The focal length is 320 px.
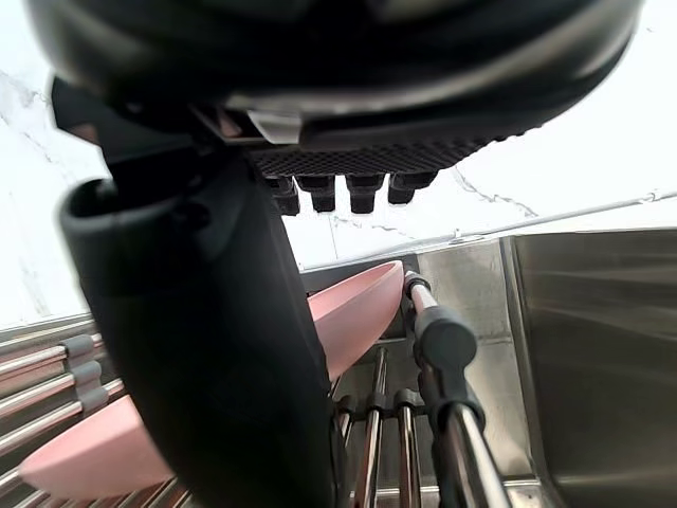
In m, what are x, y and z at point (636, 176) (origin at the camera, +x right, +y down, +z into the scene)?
(0.336, -0.094, 0.359)

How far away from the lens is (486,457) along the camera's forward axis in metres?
0.061

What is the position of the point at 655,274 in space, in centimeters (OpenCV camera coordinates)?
(12.3, 0.6, 12.3)

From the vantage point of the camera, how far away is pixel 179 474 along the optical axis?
0.198ft

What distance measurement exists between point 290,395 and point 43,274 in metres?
0.649

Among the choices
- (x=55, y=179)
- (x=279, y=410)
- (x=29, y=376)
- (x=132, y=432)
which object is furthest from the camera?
(x=55, y=179)

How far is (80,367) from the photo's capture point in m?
0.250

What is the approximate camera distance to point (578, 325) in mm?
170

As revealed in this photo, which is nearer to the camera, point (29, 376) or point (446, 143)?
point (446, 143)

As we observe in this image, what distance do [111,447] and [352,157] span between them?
0.115m

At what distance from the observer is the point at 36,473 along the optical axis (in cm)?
11.9

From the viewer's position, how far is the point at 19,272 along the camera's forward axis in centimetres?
51.9

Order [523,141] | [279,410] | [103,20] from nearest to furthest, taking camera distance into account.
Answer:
[103,20] < [279,410] < [523,141]

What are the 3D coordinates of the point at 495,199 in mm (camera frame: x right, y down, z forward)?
(185, -72, 386)

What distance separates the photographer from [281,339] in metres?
0.060

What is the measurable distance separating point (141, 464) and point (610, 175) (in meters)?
0.483

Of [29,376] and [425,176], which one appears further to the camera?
[29,376]

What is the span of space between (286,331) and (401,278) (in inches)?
3.46

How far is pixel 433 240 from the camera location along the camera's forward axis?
40.1 cm

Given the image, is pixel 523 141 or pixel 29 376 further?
pixel 523 141

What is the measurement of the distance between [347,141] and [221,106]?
2.2 cm

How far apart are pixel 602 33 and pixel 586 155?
41.8 cm

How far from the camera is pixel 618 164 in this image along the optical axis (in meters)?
0.362
